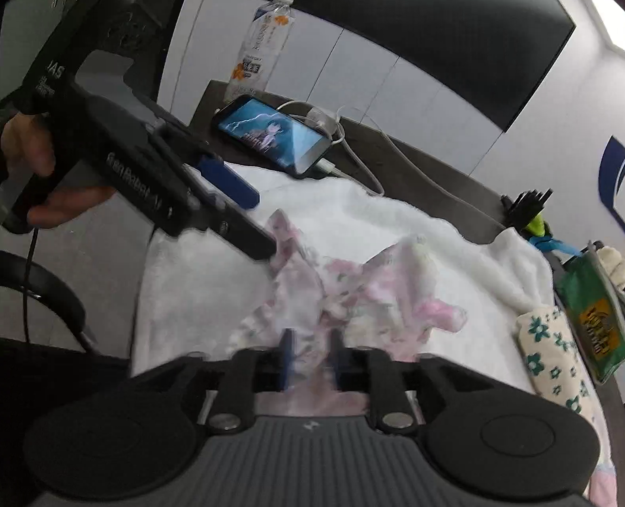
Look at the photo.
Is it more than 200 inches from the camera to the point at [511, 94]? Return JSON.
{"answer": false}
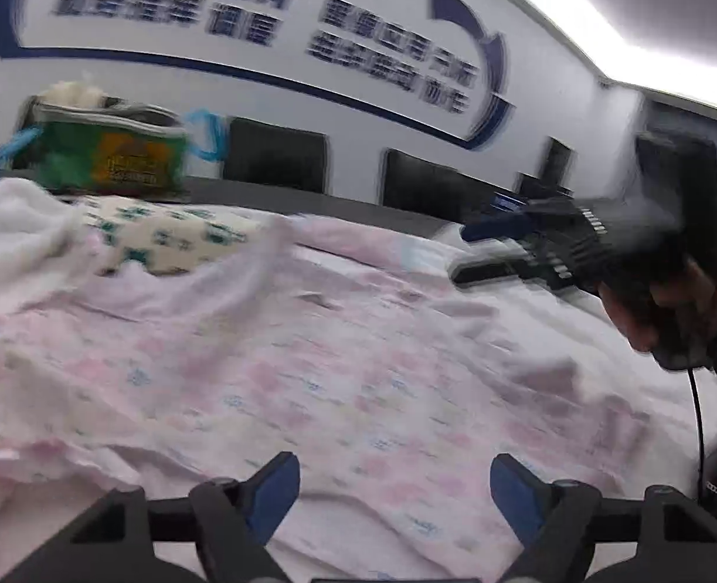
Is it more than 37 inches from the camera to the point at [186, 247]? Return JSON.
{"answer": false}
